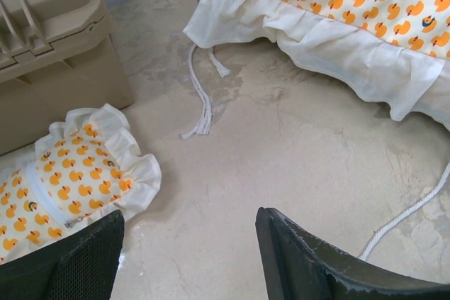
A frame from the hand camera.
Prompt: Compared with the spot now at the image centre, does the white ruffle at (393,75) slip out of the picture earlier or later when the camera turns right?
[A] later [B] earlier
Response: [A] later

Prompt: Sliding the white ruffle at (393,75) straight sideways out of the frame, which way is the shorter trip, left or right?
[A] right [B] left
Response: [A] right

